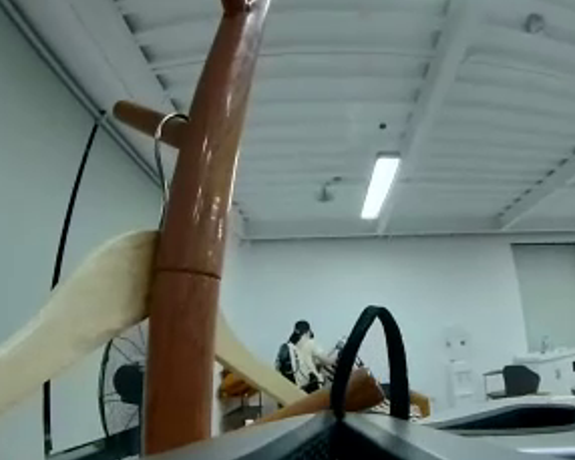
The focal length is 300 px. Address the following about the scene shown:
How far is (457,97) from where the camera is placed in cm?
194.7

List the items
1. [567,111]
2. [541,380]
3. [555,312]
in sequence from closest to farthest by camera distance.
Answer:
[567,111], [541,380], [555,312]

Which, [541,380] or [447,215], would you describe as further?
[447,215]

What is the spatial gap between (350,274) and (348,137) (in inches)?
77.84

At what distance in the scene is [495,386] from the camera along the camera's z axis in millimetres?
2810

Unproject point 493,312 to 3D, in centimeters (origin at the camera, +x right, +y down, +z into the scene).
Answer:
(272.8, 105.9, 336.0)

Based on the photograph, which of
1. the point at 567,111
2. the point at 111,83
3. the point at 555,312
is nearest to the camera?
the point at 111,83

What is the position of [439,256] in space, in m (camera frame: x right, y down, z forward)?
(2.060, 0.327, 3.790)

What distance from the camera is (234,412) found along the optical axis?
3.072 meters

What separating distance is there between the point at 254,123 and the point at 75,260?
1589 mm

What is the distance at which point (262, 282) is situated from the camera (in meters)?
4.017

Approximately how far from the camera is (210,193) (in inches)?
5.95

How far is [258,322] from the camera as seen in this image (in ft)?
12.461

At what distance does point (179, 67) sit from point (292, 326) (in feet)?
9.975

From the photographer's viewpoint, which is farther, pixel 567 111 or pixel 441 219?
pixel 441 219

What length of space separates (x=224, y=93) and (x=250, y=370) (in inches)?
7.17

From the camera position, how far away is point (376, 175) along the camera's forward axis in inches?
91.16

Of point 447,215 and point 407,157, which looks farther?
point 447,215

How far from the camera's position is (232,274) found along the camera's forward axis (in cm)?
374.4

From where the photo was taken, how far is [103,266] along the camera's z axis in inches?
4.75

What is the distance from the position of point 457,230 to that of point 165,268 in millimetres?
4286

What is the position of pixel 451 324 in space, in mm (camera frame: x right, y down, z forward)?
(2095, 1196, 3404)

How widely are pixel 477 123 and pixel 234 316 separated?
10.889ft
